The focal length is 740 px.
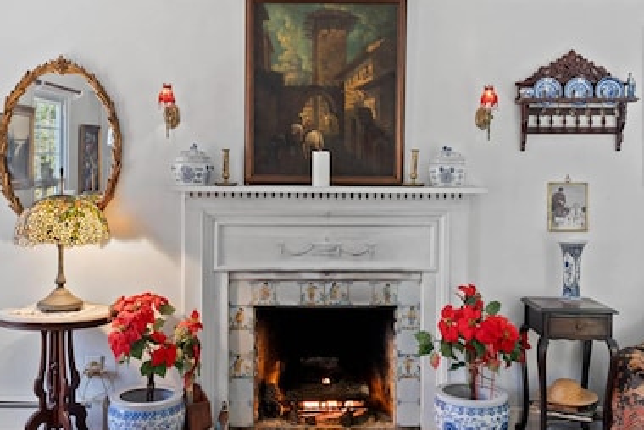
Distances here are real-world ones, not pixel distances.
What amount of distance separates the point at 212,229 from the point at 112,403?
1044mm

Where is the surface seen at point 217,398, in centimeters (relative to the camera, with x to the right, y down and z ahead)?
(-58, 103, 414)

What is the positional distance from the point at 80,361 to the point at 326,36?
233cm

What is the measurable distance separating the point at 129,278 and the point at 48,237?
62 centimetres

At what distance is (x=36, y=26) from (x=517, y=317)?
10.5 feet

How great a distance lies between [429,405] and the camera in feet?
13.7

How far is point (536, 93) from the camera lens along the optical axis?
4118 millimetres

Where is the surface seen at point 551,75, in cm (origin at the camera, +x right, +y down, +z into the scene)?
(130, -79, 413)

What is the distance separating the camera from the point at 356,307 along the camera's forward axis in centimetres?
418

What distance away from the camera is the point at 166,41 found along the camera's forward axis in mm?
4139

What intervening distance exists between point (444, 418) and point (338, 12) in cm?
229

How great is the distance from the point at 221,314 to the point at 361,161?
117 centimetres

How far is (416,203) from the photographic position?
13.4 feet

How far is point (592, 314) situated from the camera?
12.5ft

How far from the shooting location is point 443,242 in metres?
4.12

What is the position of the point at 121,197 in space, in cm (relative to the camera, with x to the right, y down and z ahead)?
(-114, -10, 418)

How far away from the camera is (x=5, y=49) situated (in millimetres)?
4133

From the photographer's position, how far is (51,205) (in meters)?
3.77
